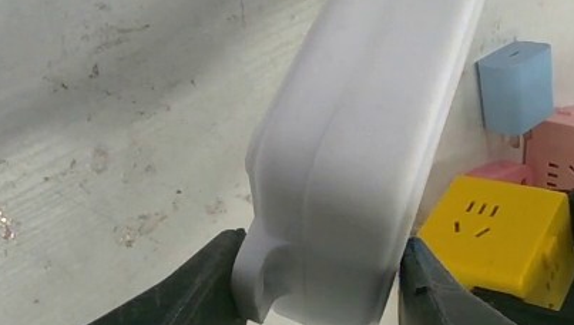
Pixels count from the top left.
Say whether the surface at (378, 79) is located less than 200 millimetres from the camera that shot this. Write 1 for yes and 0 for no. 1
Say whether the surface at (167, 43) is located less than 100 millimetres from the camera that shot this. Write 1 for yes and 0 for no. 0
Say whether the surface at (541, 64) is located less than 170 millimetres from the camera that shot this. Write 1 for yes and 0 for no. 0
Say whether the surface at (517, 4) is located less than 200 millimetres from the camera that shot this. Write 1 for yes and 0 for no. 0
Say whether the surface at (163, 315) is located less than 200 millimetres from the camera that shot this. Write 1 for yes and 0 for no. 1
